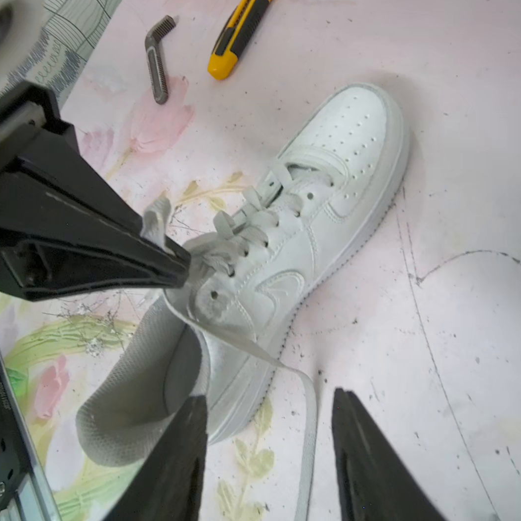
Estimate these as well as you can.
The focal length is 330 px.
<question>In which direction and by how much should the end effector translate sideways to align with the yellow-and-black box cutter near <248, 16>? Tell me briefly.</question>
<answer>2 centimetres to the left or so.</answer>
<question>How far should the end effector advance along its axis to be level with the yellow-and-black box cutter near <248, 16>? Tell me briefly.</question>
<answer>About 35 centimetres.</answer>
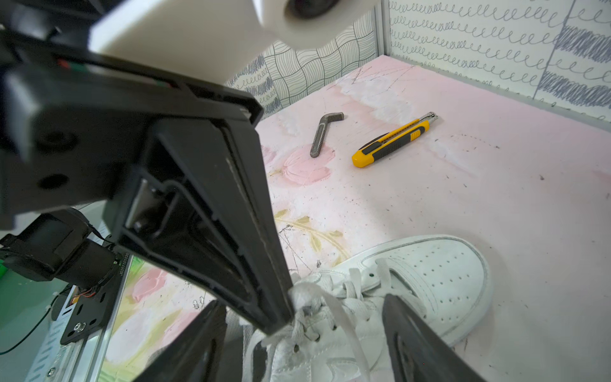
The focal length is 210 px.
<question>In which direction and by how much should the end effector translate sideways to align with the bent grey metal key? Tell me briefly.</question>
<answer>4 centimetres to the right or so.</answer>
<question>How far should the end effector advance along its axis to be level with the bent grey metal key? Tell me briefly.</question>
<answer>About 38 centimetres.</answer>
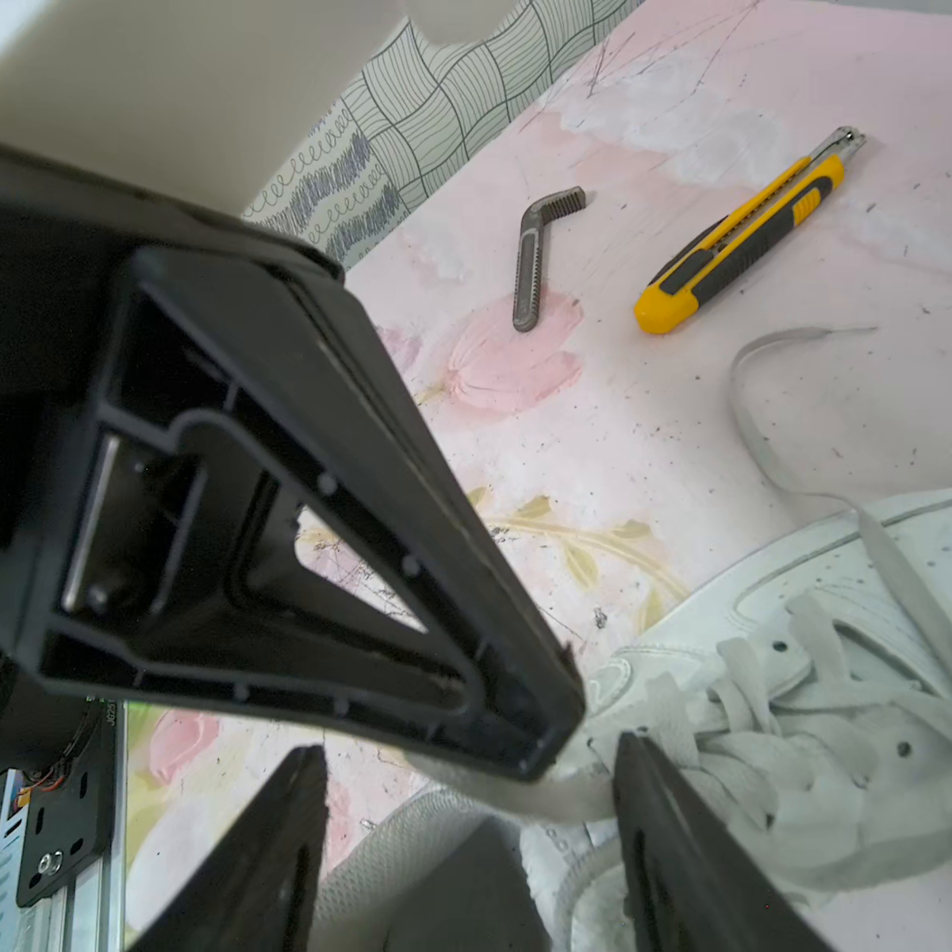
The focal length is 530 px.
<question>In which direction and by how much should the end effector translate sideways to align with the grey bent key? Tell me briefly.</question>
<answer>5 centimetres to the right or so.</answer>
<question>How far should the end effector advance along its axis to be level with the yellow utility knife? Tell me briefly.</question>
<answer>About 27 centimetres.</answer>
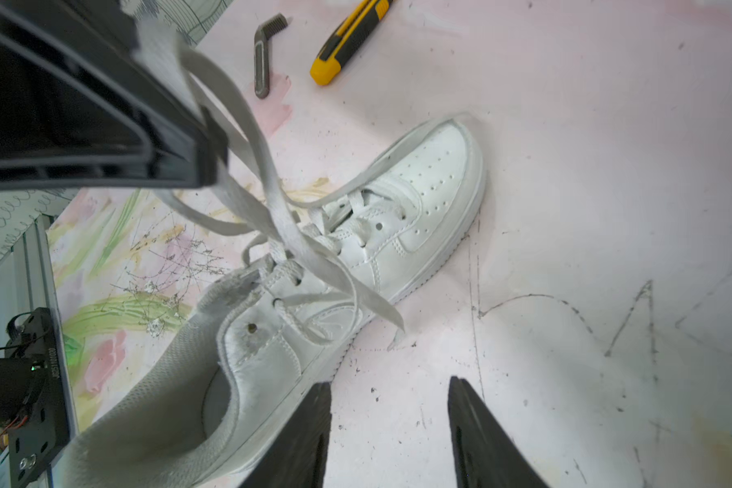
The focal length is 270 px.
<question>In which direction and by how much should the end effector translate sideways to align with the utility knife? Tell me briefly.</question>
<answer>5 centimetres to the left or so.</answer>
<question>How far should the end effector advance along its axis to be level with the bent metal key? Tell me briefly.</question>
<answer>About 37 centimetres.</answer>
